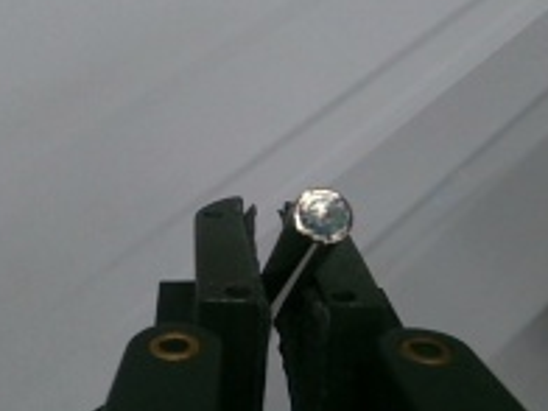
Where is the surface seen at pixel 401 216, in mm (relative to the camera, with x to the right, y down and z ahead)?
(39, 4, 194)

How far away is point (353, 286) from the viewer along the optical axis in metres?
0.086

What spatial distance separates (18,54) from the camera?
214mm

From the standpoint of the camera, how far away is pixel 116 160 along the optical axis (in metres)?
0.196

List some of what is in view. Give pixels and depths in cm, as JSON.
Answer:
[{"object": "screw", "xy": [322, 216], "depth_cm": 8.7}]

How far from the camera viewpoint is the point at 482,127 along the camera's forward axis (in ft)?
0.694

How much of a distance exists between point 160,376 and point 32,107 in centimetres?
16.3

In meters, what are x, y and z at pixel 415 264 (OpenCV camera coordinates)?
(0.041, 0.018, 0.187)

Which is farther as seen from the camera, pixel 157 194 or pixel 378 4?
pixel 378 4

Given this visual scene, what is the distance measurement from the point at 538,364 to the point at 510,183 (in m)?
0.058

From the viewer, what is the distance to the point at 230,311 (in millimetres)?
79

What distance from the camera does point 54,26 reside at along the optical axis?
0.726ft

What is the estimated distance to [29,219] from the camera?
184mm

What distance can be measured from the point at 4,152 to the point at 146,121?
1.93 inches

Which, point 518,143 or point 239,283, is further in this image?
point 518,143

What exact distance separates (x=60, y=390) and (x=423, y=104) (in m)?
0.148

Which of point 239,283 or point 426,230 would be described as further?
point 426,230

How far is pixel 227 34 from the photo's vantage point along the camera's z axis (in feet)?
0.735
